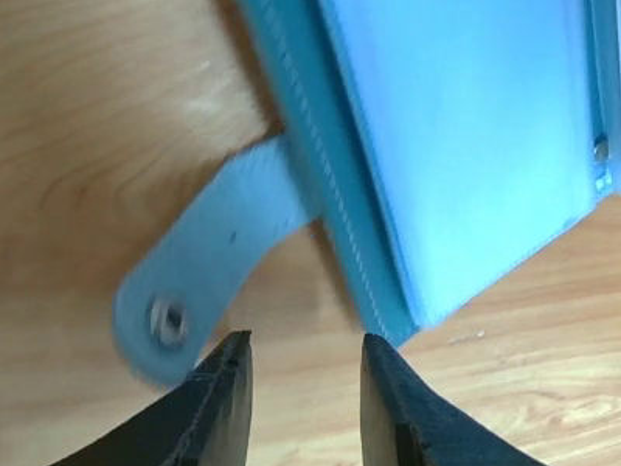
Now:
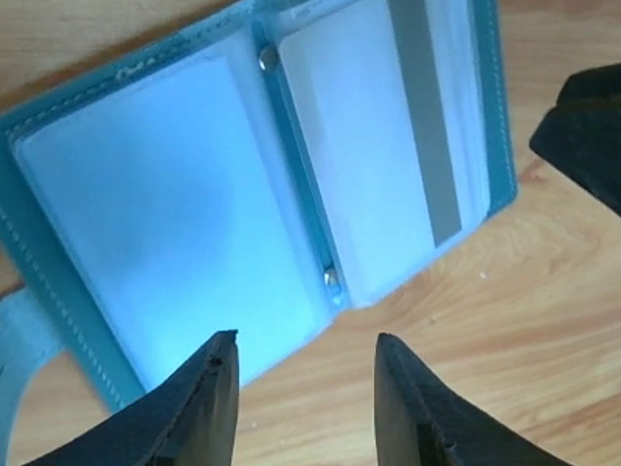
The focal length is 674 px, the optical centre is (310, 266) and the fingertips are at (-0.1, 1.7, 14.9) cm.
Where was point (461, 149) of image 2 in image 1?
out of view
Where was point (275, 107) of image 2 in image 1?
out of view
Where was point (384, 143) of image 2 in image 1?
out of view
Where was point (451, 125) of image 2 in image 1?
out of view
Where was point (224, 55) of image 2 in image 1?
out of view
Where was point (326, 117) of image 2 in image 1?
out of view
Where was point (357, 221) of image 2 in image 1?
out of view
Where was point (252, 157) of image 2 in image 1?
out of view
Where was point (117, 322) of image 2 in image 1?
[387, 187]
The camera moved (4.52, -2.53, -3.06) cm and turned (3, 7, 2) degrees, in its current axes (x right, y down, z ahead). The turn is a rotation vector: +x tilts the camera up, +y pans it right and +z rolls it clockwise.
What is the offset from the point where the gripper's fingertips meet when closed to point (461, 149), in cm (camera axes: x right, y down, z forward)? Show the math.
Match in image 1: out of view, so can't triangulate
Depth ≈ 21.3 cm
Right of the camera = (x − centre x) × depth / focal length = (461 − 310) × 21.3 / 674 = 4.8 cm
Down from the camera = (y − centre y) × depth / focal length = (149 − 266) × 21.3 / 674 = -3.7 cm
Offset = (right, down, depth) − fingertips = (4.8, -3.7, 21.3) − (-0.1, 1.7, 14.9) = (4.9, -5.4, 6.4) cm
Would closing now pinch that exact spot? no
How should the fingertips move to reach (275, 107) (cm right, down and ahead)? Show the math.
Match in image 1: out of view, so can't triangulate
Depth ≈ 17.3 cm
Right of the camera = (x − centre x) × depth / focal length = (275 − 310) × 17.3 / 674 = -0.9 cm
Down from the camera = (y − centre y) × depth / focal length = (107 − 266) × 17.3 / 674 = -4.1 cm
Offset = (right, down, depth) − fingertips = (-0.9, -4.1, 17.3) − (-0.1, 1.7, 14.9) = (-0.8, -5.8, 2.4) cm
Would closing now pinch that exact spot? no
